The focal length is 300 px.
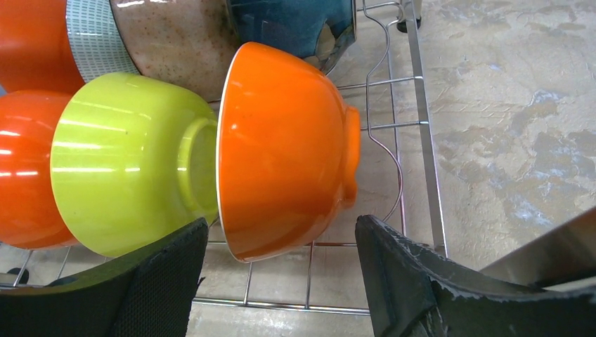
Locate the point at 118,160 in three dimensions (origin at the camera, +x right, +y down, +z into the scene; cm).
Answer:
(-8.4, -0.5, 13.7)

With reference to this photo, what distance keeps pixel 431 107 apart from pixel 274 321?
215 millimetres

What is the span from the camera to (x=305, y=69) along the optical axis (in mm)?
144

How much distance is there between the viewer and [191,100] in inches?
6.55

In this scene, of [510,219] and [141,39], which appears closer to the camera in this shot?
[141,39]

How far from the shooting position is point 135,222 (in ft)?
0.47

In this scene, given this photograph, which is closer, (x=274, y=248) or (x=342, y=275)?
(x=274, y=248)

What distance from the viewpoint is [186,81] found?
190mm

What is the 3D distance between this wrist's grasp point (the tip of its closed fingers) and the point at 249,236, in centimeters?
2.6

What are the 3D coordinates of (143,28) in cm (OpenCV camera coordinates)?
(-9.1, -8.2, 17.2)

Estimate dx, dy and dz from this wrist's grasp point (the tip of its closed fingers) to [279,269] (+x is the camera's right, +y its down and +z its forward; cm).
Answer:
(-1.0, 5.1, 8.5)

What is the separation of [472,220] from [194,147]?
0.19 m

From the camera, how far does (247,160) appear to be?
117mm

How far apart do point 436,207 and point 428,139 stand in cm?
5.9

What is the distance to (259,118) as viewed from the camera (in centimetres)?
12.1

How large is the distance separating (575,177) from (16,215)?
357 millimetres

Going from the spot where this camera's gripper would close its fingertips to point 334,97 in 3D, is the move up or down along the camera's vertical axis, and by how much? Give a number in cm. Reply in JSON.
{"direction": "up", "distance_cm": 6.0}

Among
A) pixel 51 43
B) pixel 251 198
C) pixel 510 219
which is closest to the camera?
pixel 251 198

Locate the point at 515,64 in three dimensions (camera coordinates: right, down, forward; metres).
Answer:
(0.183, -0.092, 0.257)

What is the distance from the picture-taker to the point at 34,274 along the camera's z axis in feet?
0.95

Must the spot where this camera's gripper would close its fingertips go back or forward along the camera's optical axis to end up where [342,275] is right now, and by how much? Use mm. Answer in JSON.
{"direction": "forward", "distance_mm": 72}

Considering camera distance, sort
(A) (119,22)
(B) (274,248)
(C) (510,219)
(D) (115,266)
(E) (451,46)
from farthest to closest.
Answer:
1. (E) (451,46)
2. (C) (510,219)
3. (A) (119,22)
4. (B) (274,248)
5. (D) (115,266)

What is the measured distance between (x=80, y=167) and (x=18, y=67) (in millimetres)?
176

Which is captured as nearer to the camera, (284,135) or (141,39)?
(284,135)

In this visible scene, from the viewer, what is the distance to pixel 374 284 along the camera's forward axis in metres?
0.12

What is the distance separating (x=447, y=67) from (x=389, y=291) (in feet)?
0.79

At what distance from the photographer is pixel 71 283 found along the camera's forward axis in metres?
0.07
